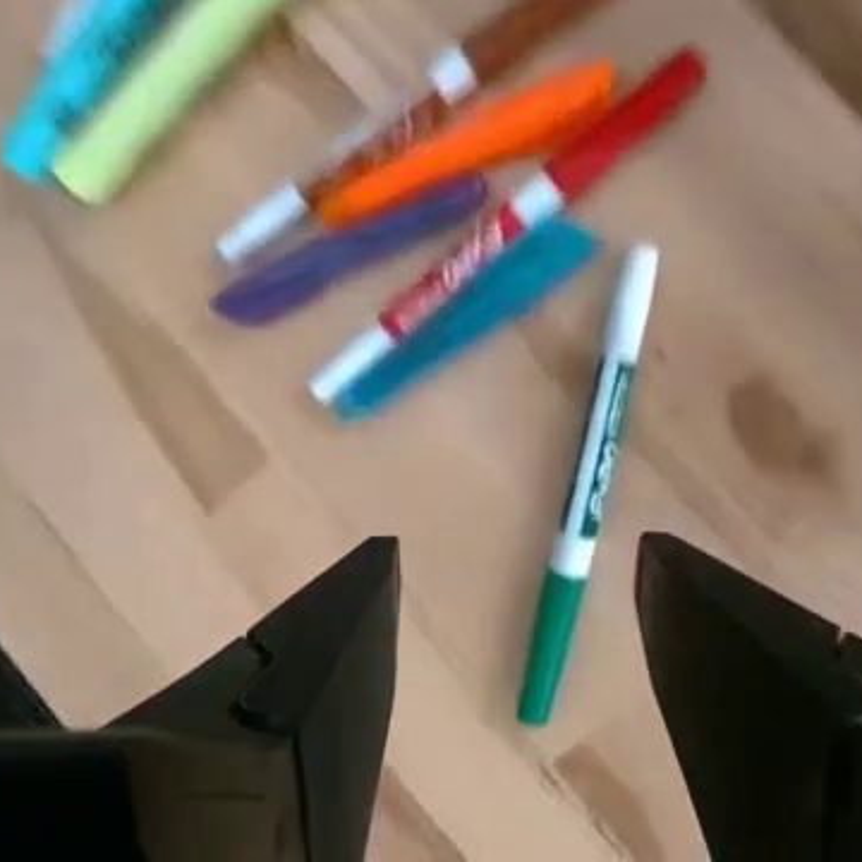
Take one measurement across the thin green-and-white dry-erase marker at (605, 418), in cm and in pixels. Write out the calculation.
Physical size ≈ 13.7 cm
Opposite edges: (531, 724), (648, 245)
Size in pixels = sqrt((648 - 531)^2 + (724 - 245)^2) = 493 px
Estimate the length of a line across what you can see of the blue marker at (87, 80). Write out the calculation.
Physical size ≈ 2.0 cm
Opposite edges: (54, 55), (105, 94)
Size in pixels = sqrt((105 - 54)^2 + (94 - 55)^2) = 64 px
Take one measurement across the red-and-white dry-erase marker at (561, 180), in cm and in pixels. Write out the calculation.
Physical size ≈ 13.6 cm
Opposite edges: (315, 397), (702, 58)
Size in pixels = sqrt((702 - 315)^2 + (397 - 58)^2) = 514 px
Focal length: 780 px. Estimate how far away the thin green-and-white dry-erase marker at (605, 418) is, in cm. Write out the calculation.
Depth = focal length * physical size / size in pixels = 780 * 13.7 / 493 = 21.7 cm
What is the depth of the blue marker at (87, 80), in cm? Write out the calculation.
Depth = focal length * physical size / size in pixels = 780 * 2.0 / 64 = 24.4 cm
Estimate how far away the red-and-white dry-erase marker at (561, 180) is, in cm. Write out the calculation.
Depth = focal length * physical size / size in pixels = 780 * 13.6 / 514 = 20.6 cm
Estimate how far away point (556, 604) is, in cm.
21.7
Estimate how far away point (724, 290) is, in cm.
20.5
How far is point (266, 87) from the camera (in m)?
0.23
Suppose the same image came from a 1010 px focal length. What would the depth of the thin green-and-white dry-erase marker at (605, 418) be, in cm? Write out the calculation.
Depth = focal length * physical size / size in pixels = 1010 * 13.7 / 493 = 28.1 cm
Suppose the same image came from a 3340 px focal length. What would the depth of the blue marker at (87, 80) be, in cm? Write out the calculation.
Depth = focal length * physical size / size in pixels = 3340 * 2.0 / 64 = 104.4 cm
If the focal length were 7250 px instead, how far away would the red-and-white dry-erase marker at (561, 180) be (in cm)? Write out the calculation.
Depth = focal length * physical size / size in pixels = 7250 * 13.6 / 514 = 191.8 cm
